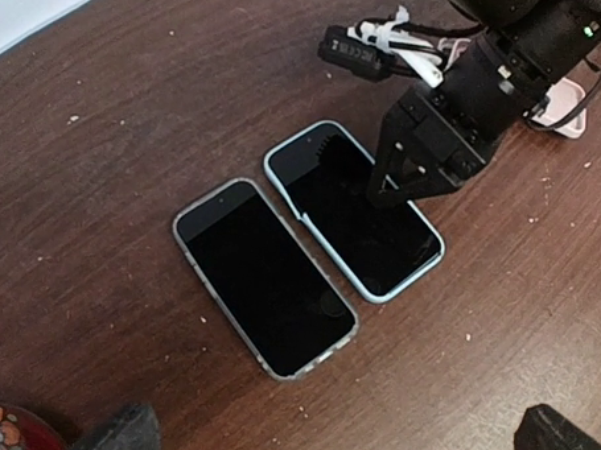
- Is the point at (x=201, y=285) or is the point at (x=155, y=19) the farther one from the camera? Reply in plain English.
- The point at (x=155, y=19) sits farther back.
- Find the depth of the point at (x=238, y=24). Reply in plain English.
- 439 mm or so.
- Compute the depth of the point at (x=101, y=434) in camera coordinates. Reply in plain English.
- The point at (x=101, y=434) sits about 78 mm away.
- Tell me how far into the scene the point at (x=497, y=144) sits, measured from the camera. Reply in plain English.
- About 268 mm.
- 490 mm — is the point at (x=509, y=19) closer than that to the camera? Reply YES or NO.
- YES
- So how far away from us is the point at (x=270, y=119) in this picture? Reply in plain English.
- I'd estimate 386 mm.
